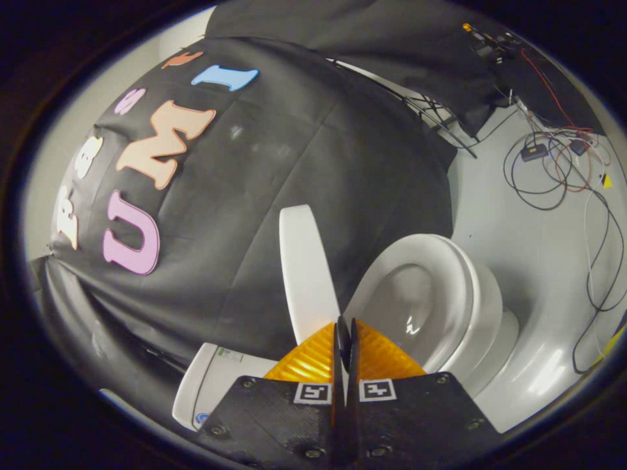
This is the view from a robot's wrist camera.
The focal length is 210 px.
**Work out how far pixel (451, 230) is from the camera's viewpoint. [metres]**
0.834 metres

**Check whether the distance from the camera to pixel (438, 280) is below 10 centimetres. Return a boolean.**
false

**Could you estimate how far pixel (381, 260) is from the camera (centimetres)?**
45.4 centimetres

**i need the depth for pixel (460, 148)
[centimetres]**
96.8 centimetres

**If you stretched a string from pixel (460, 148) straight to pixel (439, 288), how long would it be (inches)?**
47.7 inches

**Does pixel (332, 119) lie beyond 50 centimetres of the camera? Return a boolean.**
true

